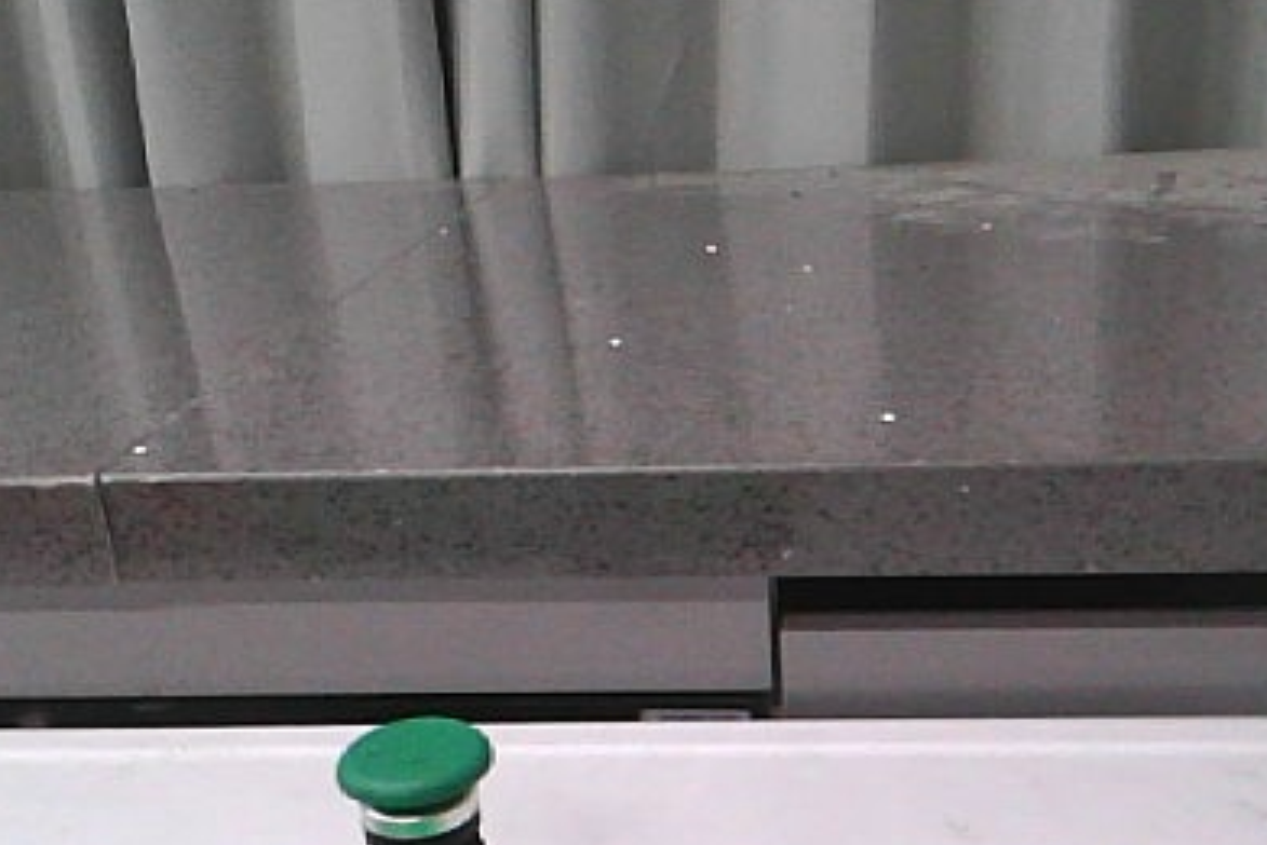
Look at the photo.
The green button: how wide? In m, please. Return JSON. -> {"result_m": 0.037}
